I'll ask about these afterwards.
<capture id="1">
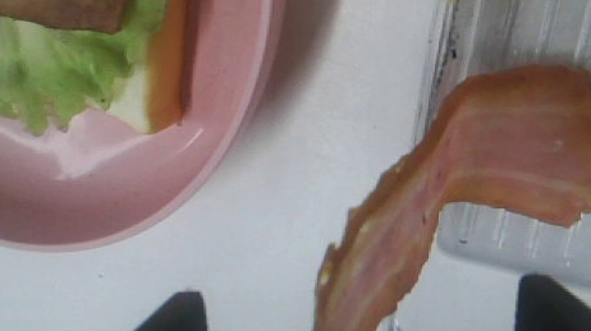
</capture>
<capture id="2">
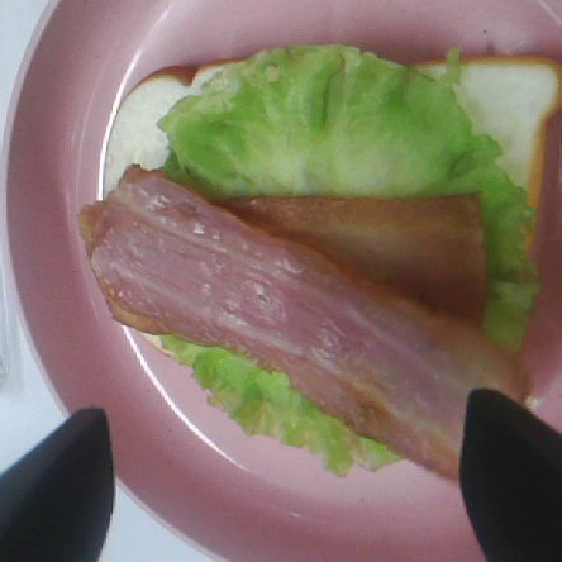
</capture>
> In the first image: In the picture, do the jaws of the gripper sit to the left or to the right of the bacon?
left
